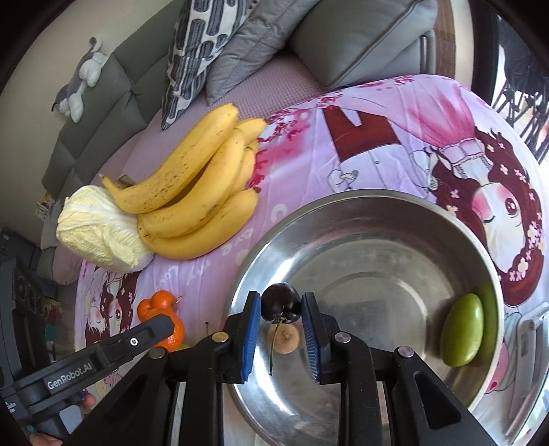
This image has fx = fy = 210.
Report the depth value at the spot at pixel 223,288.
0.218m.

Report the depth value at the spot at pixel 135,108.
0.710m.

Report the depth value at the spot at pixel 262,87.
0.342m.

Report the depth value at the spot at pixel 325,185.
0.215m.

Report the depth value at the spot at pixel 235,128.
0.212m.

